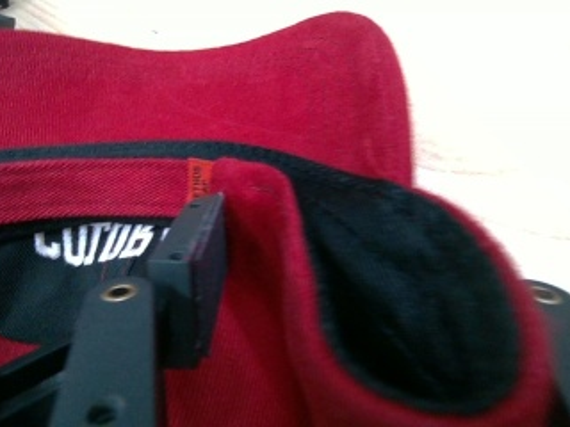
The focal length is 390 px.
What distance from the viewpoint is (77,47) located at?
16.1 cm

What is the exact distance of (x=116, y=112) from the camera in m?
0.151

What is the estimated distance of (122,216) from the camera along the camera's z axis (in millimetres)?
111

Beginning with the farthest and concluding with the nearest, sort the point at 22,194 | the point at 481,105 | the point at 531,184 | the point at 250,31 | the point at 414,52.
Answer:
the point at 250,31 > the point at 414,52 > the point at 481,105 > the point at 531,184 > the point at 22,194

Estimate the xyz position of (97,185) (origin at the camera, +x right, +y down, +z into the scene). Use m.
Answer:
(-0.053, -0.008, 0.107)

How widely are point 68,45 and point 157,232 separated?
0.104 metres

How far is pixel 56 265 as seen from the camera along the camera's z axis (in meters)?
0.108

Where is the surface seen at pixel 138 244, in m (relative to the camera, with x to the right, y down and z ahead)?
(-0.042, 0.009, 0.110)

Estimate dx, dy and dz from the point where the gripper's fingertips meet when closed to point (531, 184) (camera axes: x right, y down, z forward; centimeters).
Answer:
(7.5, -1.6, 1.5)

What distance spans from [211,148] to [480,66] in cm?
11.9

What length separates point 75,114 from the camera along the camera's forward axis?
5.74 inches

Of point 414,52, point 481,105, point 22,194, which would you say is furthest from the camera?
point 414,52

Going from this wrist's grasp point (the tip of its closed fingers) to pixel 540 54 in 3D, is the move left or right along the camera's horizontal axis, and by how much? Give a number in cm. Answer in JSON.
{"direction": "right", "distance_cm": 9.8}

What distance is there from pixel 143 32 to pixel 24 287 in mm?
161

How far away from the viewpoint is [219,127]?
0.145 metres

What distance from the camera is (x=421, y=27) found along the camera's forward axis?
0.178 metres

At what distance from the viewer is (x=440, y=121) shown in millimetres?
147

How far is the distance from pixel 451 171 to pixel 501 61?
6.2 centimetres

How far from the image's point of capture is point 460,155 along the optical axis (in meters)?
0.138

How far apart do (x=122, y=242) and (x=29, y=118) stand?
0.226 ft

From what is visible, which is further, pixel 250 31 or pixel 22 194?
pixel 250 31

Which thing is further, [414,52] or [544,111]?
[414,52]

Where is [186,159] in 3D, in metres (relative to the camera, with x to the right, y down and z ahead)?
(-0.028, -0.015, 0.108)

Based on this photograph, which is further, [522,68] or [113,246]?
[522,68]

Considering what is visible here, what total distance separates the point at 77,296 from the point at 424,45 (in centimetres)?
16.7

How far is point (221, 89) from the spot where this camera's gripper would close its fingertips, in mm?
82
